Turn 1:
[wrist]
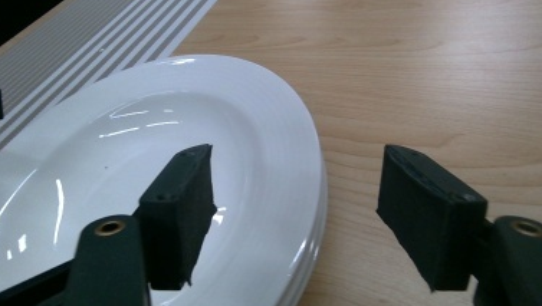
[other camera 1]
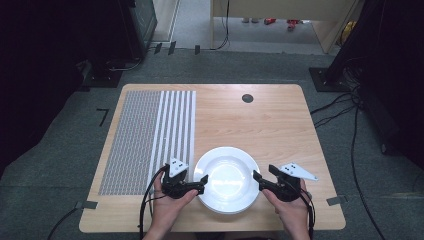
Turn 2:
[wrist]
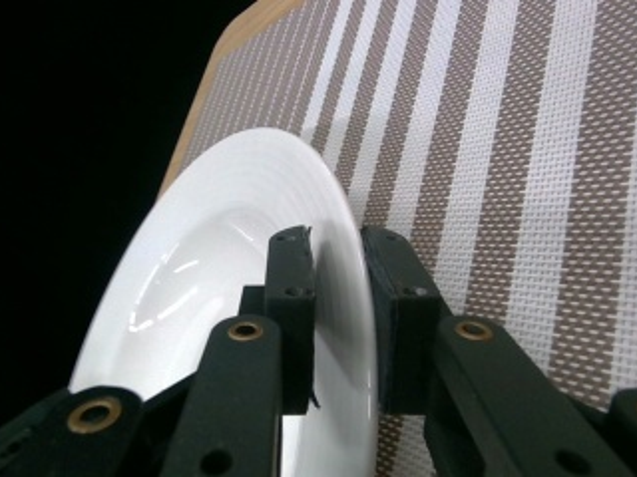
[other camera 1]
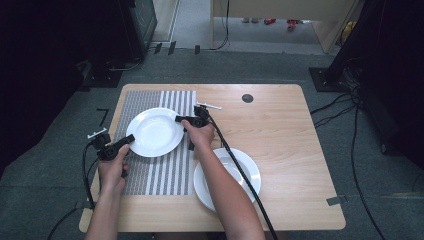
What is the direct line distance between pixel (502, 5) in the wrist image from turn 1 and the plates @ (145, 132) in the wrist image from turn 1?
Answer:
0.306 m
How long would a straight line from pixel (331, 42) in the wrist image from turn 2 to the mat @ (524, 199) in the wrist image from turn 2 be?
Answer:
0.146 m
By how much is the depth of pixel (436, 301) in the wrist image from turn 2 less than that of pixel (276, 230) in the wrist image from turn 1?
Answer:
0.055 m
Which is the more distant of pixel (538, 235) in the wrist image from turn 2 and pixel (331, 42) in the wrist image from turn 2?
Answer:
Pixel (331, 42) in the wrist image from turn 2
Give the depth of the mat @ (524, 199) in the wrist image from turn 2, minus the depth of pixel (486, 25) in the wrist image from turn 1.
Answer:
-0.134 m
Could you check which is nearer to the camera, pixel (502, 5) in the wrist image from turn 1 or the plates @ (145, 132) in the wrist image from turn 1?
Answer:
The plates @ (145, 132) in the wrist image from turn 1
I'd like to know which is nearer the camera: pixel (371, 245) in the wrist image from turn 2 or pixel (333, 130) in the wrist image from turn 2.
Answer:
Pixel (371, 245) in the wrist image from turn 2
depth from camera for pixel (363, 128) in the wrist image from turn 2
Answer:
0.176 m
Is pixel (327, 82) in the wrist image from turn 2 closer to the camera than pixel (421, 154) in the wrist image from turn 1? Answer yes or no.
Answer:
No
